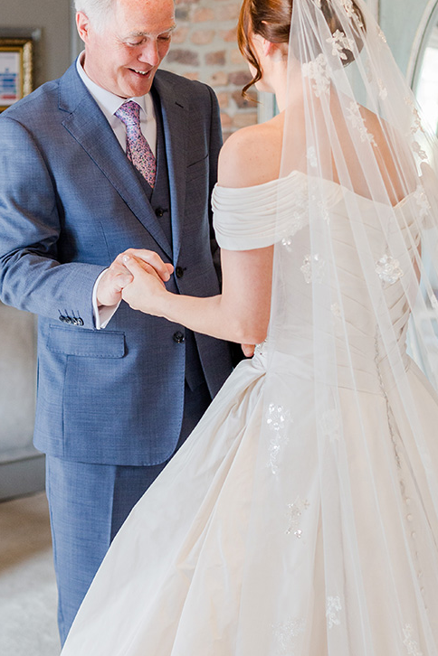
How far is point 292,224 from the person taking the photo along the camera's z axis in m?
1.81

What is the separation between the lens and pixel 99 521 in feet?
7.67

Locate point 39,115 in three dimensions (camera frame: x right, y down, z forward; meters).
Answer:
(-0.38, -0.45, 2.30)

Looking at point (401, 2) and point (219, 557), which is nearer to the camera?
point (219, 557)

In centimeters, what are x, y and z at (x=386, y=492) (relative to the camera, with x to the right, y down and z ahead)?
(28, 27, 182)

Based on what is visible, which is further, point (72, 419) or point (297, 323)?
point (72, 419)

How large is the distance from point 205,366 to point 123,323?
21 centimetres

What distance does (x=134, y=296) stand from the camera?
2040mm

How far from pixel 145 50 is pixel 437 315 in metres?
0.84

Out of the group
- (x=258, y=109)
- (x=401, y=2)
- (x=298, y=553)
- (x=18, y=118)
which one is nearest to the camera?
(x=298, y=553)

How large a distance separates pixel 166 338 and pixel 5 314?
2.40 m

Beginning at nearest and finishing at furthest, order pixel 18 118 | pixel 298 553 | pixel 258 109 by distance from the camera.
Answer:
1. pixel 298 553
2. pixel 18 118
3. pixel 258 109

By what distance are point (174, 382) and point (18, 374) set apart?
2.45 meters

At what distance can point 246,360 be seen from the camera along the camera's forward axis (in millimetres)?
2118

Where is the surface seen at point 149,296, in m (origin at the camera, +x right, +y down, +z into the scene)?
(-0.13, -0.06, 2.01)

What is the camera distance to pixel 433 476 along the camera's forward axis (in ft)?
5.97

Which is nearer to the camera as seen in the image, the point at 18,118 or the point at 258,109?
the point at 18,118

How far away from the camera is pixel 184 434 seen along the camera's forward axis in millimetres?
2371

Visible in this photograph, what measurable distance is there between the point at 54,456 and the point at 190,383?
0.34 meters

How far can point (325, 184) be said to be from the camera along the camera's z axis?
1803mm

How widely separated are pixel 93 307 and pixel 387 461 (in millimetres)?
664

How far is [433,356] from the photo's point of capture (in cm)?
189

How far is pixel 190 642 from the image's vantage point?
1.76 m
